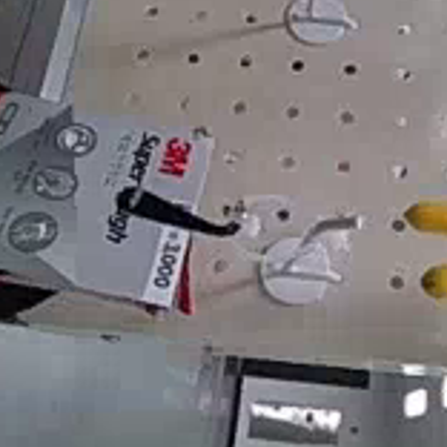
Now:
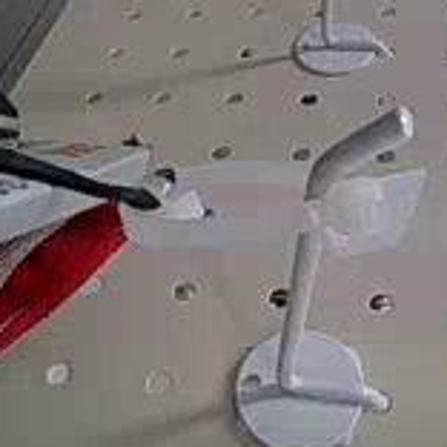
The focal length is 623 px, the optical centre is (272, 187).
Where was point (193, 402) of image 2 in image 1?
[238, 276]
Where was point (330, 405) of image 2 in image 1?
[311, 280]
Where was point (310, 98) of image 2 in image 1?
[299, 64]
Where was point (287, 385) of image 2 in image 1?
[289, 270]
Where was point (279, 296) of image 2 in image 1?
[282, 212]
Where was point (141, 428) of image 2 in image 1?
[210, 290]
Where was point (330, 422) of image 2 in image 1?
[311, 289]
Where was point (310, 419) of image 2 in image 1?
[301, 287]
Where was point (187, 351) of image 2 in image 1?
[230, 247]
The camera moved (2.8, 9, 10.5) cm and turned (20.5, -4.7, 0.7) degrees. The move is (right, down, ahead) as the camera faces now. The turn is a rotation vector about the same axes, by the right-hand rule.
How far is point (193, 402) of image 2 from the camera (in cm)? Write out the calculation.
Same point in image 1: (238, 276)
Lens distortion: small
Without the rotation = (238, 276) rotated by (-20.5, 4.7, -0.7) degrees = (291, 527)
Shift in y = 527 - 402 = 125 px
Pixels from centre = 527 - 187 = 340 px
Depth = (focal length * move down - pixels from centre * move ahead) / shift = (623 * 9 - 340 * 10.5) / 125 = (5607 - 3570) / 125 = 2037 / 125 = 16.3 cm
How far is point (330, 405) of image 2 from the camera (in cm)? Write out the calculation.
Same point in image 1: (311, 280)
Lens distortion: small
Without the rotation = (311, 280) rotated by (-20.5, 4.7, -0.7) degrees = (375, 534)
Shift in y = 534 - 405 = 129 px
Pixels from centre = 534 - 187 = 347 px
Depth = (focal length * move down - pixels from centre * move ahead) / shift = (623 * 9 - 347 * 10.5) / 129 = (5607 - 3643.5) / 129 = 1963.5 / 129 = 15.2 cm
